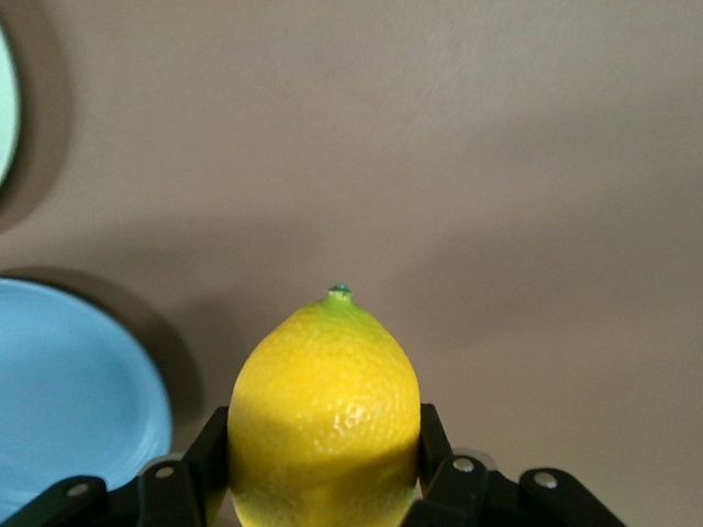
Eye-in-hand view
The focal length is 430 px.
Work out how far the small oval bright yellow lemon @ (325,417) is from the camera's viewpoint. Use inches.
4.8
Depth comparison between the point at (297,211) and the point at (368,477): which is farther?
point at (297,211)
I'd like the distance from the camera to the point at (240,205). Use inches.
10.3
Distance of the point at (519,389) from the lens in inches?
12.2
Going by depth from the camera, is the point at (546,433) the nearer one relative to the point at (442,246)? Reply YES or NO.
NO
